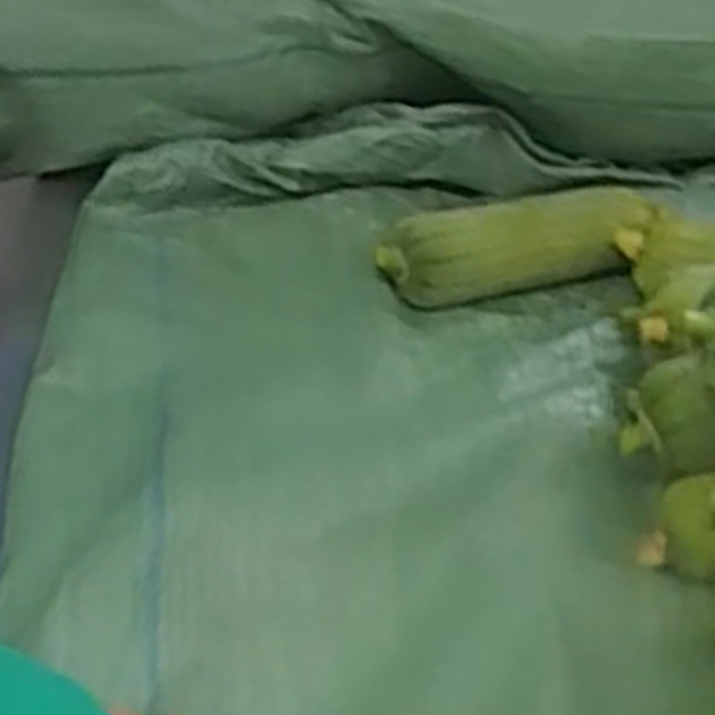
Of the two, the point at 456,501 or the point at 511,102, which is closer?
the point at 456,501

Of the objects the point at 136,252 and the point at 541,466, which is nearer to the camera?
the point at 541,466

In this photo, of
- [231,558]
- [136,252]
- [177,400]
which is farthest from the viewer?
[136,252]

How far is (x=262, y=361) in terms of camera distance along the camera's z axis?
2.693 ft

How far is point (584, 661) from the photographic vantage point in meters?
0.656

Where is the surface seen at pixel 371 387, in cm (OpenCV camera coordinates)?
(0.9, 1.8, 79.7)

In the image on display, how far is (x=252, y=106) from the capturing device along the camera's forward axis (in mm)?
932

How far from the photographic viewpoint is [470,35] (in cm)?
86.8

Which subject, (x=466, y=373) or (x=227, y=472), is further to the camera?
(x=466, y=373)

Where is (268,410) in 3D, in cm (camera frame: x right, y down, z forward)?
(-5.1, 2.9, 76.2)

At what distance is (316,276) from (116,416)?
0.176 meters

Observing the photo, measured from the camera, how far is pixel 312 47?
898 millimetres

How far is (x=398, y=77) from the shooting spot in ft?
3.008

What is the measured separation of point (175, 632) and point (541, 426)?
0.794 ft

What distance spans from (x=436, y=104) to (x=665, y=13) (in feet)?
0.579

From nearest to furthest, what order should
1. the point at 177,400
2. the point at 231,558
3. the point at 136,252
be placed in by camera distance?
the point at 231,558
the point at 177,400
the point at 136,252

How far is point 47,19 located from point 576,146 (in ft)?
1.296

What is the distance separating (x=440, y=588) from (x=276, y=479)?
4.09 inches

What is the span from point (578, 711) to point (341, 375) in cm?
26.2

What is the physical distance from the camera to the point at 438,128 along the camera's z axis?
36.90 inches

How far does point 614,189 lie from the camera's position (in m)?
0.952

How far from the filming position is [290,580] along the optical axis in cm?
68.0

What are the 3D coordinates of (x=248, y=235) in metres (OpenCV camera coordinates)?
(-0.076, -0.085, 0.908)
